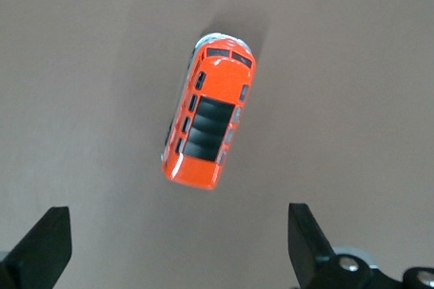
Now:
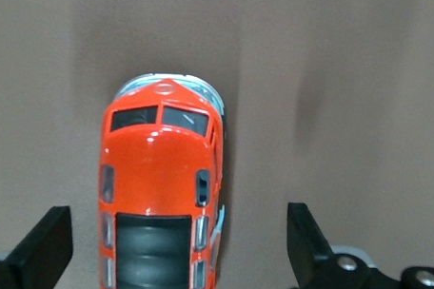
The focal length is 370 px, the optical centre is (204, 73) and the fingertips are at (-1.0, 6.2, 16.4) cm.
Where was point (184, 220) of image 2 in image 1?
[231, 105]
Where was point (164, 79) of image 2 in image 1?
[227, 38]
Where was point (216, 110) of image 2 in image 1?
[254, 59]
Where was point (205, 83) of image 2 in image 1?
[246, 45]
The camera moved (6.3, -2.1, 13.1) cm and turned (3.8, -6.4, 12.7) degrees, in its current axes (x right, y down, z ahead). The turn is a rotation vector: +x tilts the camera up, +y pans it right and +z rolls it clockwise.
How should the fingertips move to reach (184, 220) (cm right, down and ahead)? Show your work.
Match in image 1: (231, 105)
Lens distortion: small
With the camera's turn undone = (231, 105) rotated by (-3.8, 6.4, -12.7) degrees = (282, 119)
Disparity in y = 119 − 220 = -101 px
Pixels from centre = 119 − 73 = 46 px
Depth = (focal length × move down − pixels from centre × move ahead) / disparity = (370 × (-2.1) − 46 × 13.1) / (-101) = (-777 − 602.6) / (-101) = -1379.6 / (-101) = 13.7 cm
Right of the camera = (x − centre x) × depth / focal length = (184 − 204) × 13.7 / 370 = -0.7 cm
Down from the camera = (y − centre y) × depth / focal length = (220 − 73) × 13.7 / 370 = 5.4 cm
From the fingertips = (right, down, depth) − fingertips = (-0.7, 5.4, 13.7) − (-1.0, 6.2, 16.4) = (0.3, -0.8, -2.7) cm
Between the fingers? maybe
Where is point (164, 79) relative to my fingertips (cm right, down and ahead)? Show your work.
Match in image 1: (227, 38)
Lens distortion: small
With the camera's turn undone = (227, 38) rotated by (-3.8, 6.4, -12.7) degrees = (263, 53)
Disparity in x = 263 − 164 = 99 px
Pixels from centre = 263 − 204 = 59 px
Depth = (focal length × move right − pixels from centre × move ahead) / disparity = (370 × 6.3 − 59 × 13.1) / 99 = (2331 − 772.9) / 99 = 1558.1 / 99 = 15.7 cm
Right of the camera = (x − centre x) × depth / focal length = (164 − 204) × 15.7 / 370 = -1.7 cm
Down from the camera = (y − centre y) × depth / focal length = (79 − 73) × 15.7 / 370 = 0.3 cm
From the fingertips = (right, down, depth) − fingertips = (-1.7, 0.3, 15.7) − (-1.0, 6.2, 16.4) = (-0.7, -5.9, -0.7) cm
Between the fingers? no
